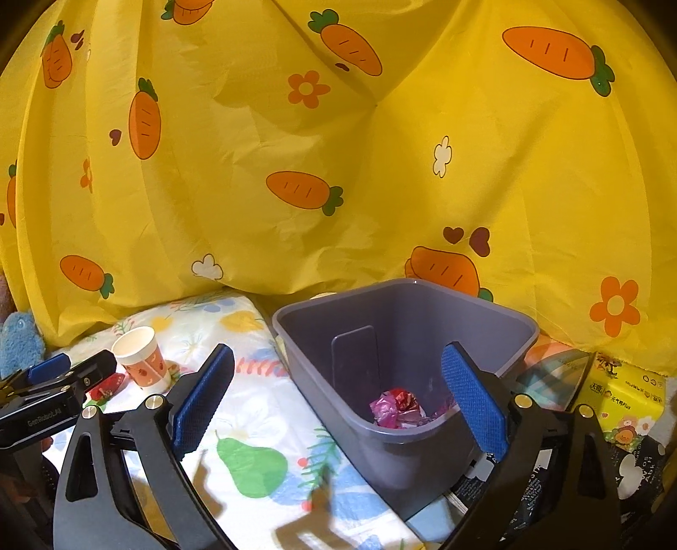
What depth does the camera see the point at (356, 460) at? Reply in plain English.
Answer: The camera is separated from the point at (356, 460) by 17.4 centimeters.
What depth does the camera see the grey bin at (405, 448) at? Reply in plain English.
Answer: The camera is separated from the grey bin at (405, 448) by 13.0 centimeters.
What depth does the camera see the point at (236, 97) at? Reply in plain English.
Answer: The camera is separated from the point at (236, 97) by 41.6 centimeters.
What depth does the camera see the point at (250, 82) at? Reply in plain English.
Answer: The camera is separated from the point at (250, 82) by 39.4 centimeters.
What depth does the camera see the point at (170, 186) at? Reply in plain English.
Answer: The camera is separated from the point at (170, 186) by 37.1 centimeters.
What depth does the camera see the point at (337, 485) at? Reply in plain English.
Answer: The camera is separated from the point at (337, 485) by 16.3 centimeters.
